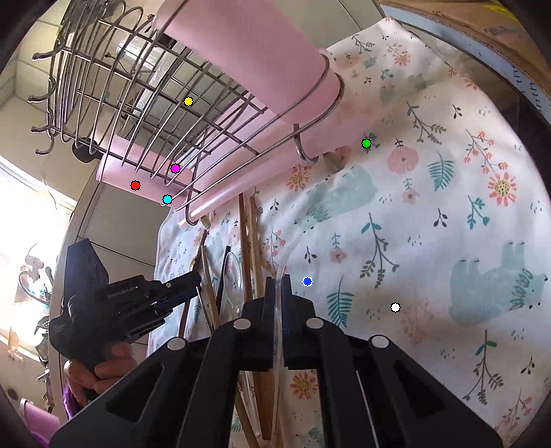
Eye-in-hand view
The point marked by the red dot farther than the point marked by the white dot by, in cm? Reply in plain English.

Relative to the point marked by the white dot, the point marked by the red dot is further back by 11.5 centimetres.

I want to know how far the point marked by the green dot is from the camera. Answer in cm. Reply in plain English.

The depth of the point marked by the green dot is 14.8 centimetres.

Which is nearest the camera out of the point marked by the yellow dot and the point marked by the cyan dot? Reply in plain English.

Weighing the point marked by the yellow dot against the point marked by the cyan dot for camera distance, the nearer is the point marked by the cyan dot.

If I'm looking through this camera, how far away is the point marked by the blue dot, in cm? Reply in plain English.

As far as I can tell, the point marked by the blue dot is 14.6 centimetres from the camera.

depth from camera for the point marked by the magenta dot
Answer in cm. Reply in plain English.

The z-distance from the camera to the point marked by the magenta dot is 24.6 centimetres.

